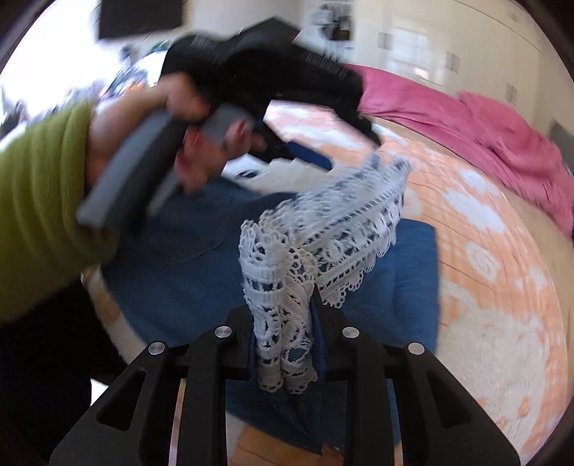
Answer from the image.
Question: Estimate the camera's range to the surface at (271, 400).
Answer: It's about 9.8 cm away.

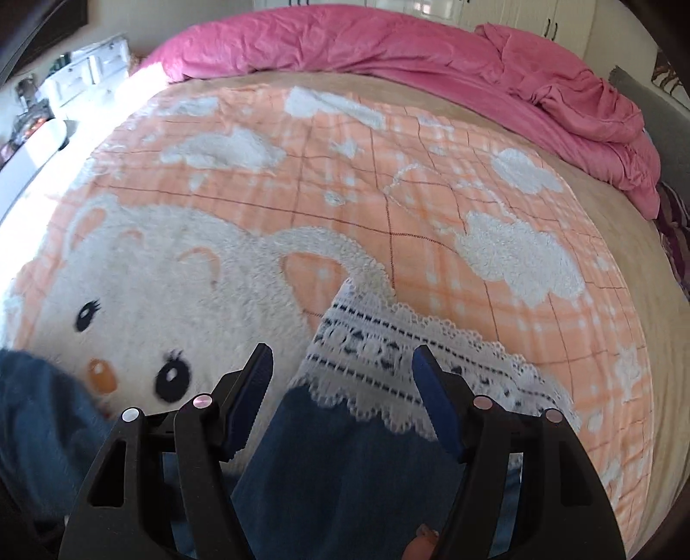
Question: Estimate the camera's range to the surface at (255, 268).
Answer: It's about 17.2 cm away.

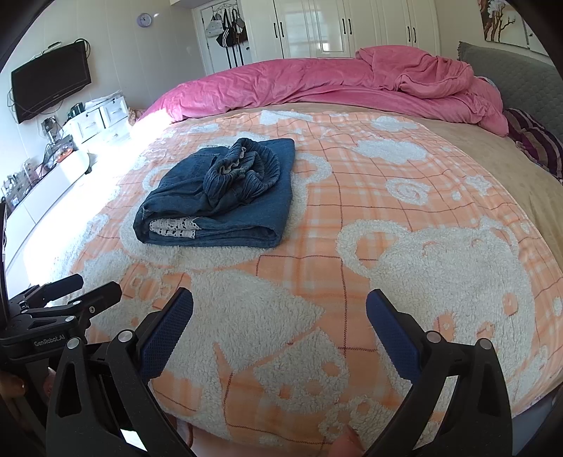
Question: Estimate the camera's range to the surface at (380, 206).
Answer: It's about 23.1 cm away.

